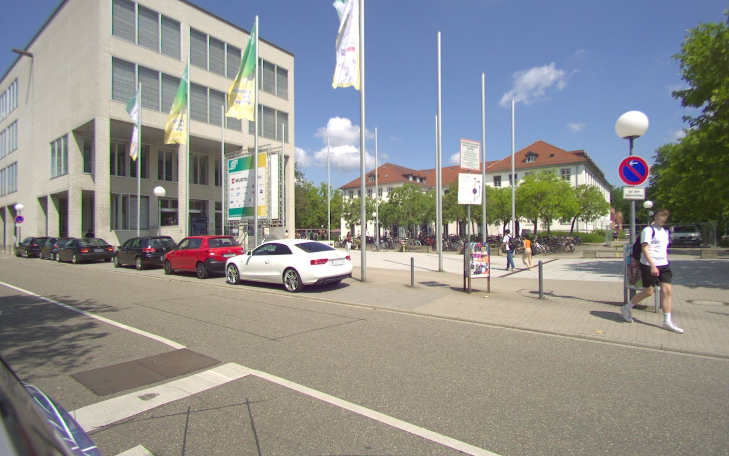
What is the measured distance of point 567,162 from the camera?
55.4 metres

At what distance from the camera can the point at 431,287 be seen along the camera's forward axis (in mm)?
10625

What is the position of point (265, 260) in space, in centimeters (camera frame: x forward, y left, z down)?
(1082, 267, 93)

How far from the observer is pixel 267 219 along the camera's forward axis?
17.1 metres

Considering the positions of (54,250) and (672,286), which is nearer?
(672,286)

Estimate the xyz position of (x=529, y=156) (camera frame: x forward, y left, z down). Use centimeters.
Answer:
(5977, -2699, -1078)

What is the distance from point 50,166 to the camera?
3125 centimetres

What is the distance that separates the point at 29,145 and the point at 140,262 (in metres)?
29.6

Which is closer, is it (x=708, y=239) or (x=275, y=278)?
(x=275, y=278)

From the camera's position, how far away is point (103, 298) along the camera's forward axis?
925 cm

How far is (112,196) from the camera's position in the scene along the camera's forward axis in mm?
30832

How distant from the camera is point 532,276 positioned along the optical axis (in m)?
14.0

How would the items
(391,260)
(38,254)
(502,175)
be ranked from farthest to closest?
(502,175) → (38,254) → (391,260)

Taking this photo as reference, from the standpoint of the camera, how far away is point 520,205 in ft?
89.4

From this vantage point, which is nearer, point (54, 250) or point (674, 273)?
point (674, 273)

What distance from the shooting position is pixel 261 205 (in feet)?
57.3

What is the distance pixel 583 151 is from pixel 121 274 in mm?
63253

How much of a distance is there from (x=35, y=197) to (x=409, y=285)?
38090 millimetres

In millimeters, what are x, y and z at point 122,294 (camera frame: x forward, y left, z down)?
(9817, 6134, 1715)

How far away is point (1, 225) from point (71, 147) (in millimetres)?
27495

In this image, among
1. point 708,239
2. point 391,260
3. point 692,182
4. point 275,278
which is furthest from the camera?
point 708,239

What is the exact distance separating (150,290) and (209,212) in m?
27.4

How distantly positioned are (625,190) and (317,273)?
6.92 meters
